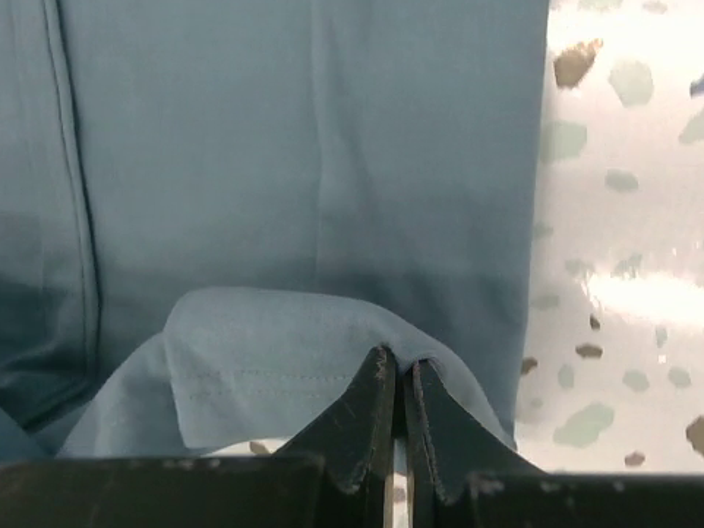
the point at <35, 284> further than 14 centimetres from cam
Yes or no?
yes
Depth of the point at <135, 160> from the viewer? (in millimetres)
Maybe 258 millimetres.
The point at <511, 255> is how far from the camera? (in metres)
I'd estimate 0.215 metres.
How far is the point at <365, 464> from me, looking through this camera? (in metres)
I'd estimate 0.075 metres.
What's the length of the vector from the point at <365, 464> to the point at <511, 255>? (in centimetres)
About 15.5 centimetres apart.
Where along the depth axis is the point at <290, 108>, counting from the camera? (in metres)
Maybe 0.232 metres.
